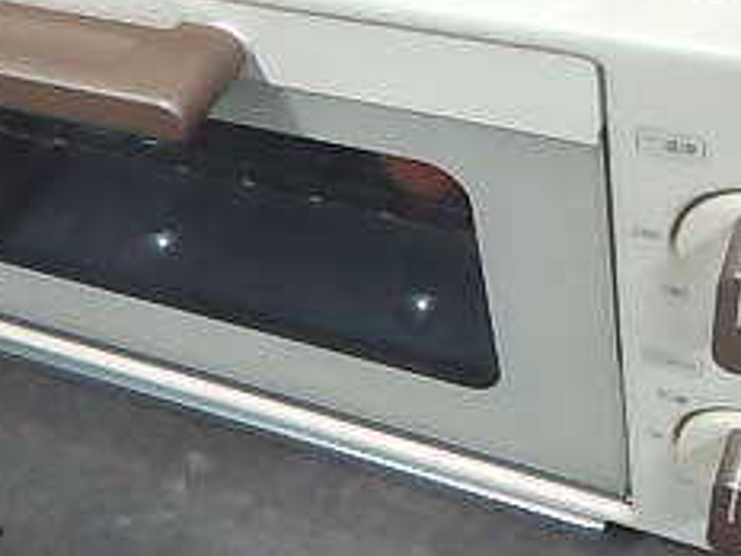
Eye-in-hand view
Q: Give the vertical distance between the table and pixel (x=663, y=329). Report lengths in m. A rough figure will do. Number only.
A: 0.12
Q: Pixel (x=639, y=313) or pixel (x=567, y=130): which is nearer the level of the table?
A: pixel (x=639, y=313)
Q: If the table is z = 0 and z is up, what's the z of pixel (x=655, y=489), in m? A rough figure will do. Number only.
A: 0.05
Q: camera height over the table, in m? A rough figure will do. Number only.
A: 0.38
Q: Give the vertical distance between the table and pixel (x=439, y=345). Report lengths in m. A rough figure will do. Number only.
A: 0.08
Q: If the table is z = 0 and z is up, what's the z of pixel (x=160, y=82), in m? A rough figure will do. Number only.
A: 0.19
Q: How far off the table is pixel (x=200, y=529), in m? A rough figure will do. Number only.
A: 0.00
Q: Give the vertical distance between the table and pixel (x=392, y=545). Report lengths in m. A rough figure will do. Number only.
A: 0.00
